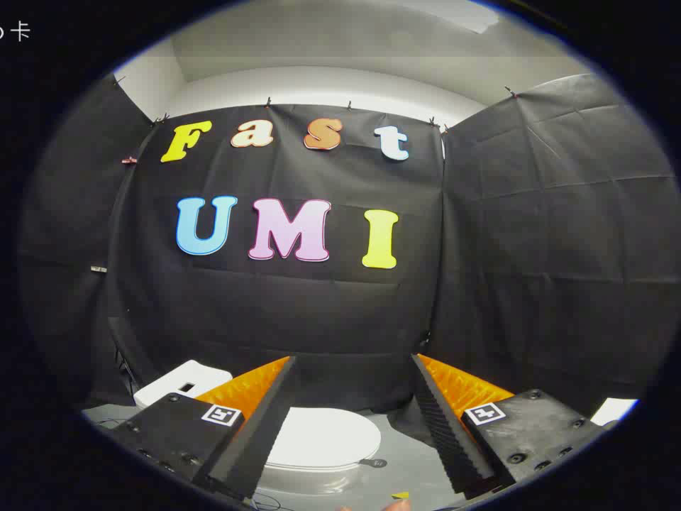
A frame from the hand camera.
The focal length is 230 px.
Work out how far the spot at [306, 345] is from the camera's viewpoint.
It's roughly 102 cm from the lens.
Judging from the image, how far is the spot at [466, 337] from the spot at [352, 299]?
~60 cm
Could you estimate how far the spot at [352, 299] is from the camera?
Maybe 106 cm.
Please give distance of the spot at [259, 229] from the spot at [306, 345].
Just about 67 cm.
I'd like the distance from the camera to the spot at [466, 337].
Approximately 91 cm.
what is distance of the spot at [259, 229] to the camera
About 103 cm from the camera.
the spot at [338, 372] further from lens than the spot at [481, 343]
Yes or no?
yes
